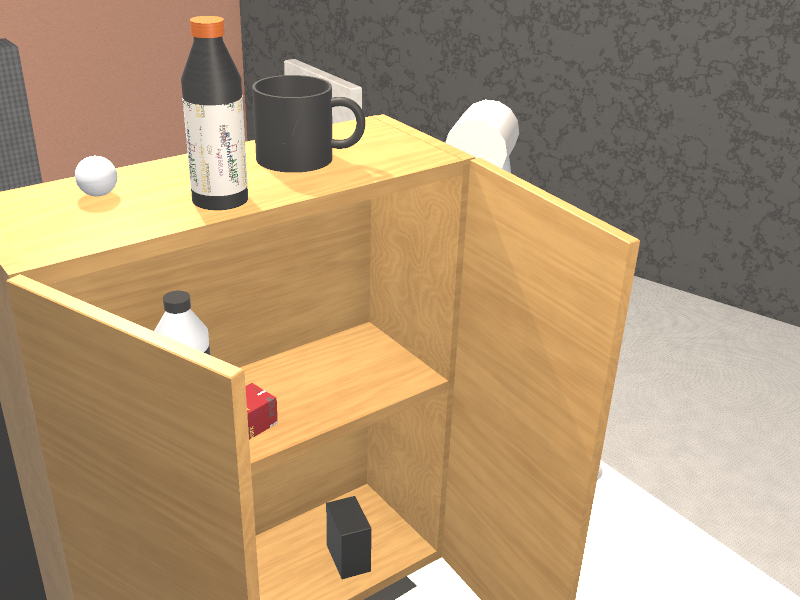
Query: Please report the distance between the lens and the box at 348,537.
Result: 1221 mm
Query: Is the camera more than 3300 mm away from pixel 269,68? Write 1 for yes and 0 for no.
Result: 1
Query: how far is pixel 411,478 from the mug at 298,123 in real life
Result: 593 mm
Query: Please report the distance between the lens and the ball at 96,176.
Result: 868 mm
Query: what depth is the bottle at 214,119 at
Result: 828 mm
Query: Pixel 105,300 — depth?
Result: 1013 mm
